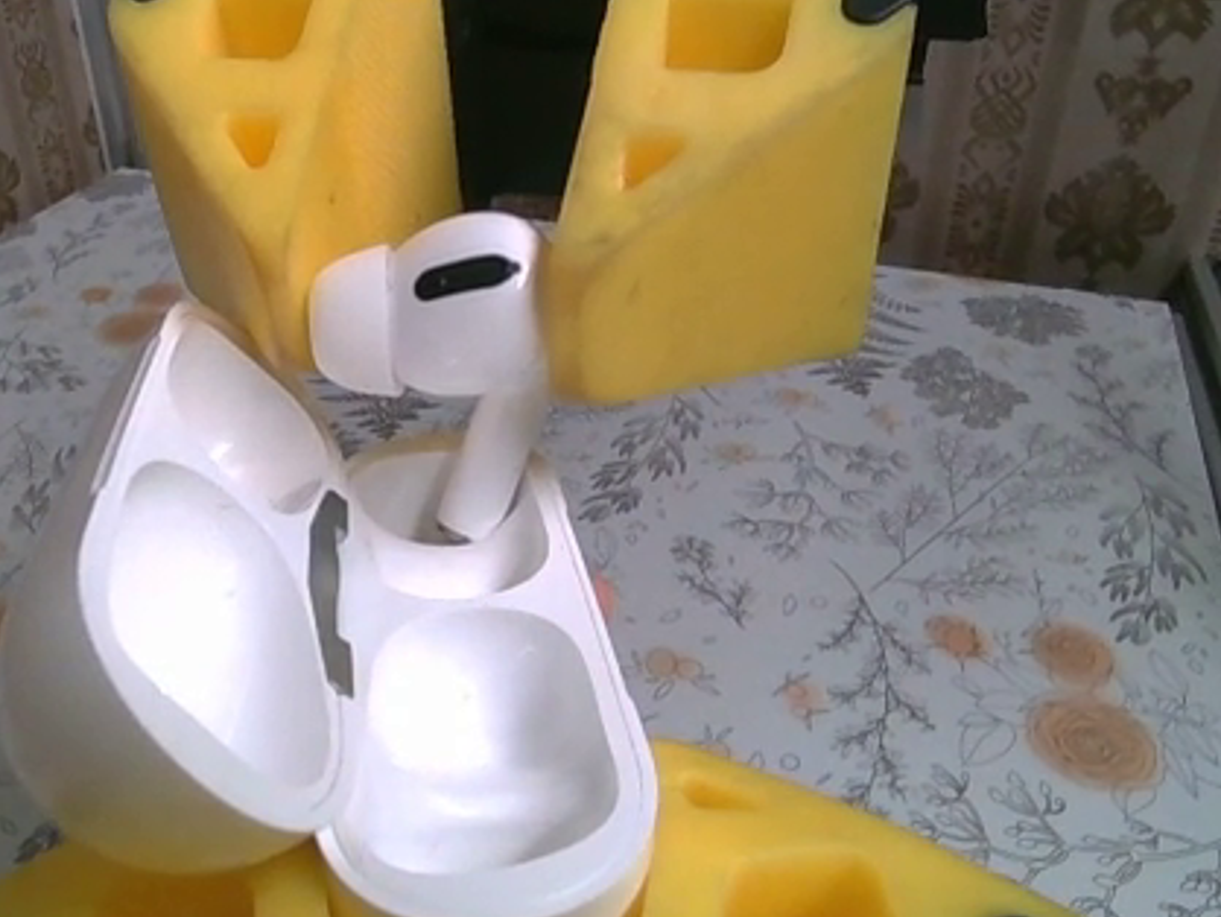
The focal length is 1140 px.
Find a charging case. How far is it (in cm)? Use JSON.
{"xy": [252, 661], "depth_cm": 6.9}
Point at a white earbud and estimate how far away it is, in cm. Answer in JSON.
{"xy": [433, 316], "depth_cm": 9.1}
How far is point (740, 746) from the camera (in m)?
0.37
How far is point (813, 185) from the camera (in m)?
0.09
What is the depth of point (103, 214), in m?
0.79
